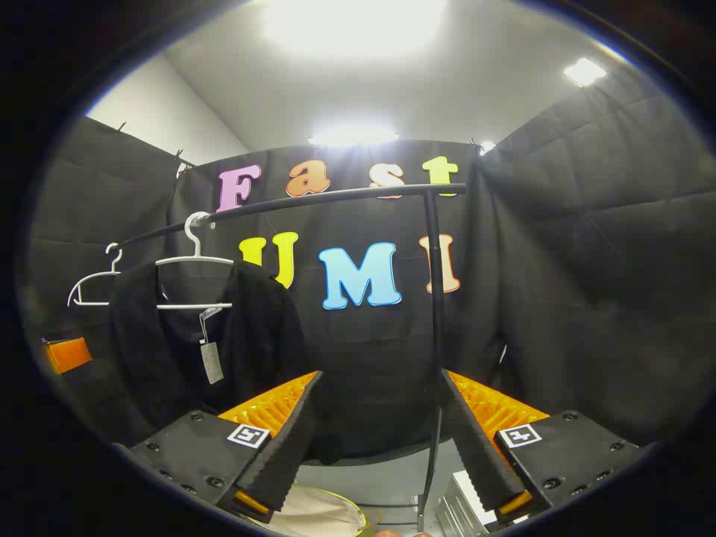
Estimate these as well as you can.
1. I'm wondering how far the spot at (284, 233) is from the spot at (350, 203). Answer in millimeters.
348 mm
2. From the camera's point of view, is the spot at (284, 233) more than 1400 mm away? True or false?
false
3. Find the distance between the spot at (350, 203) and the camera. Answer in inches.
42.3 in
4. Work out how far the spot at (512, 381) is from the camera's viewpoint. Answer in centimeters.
80.9 cm
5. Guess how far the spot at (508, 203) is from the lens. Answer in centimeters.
90.3 cm
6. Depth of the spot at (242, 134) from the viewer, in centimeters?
247.4 cm
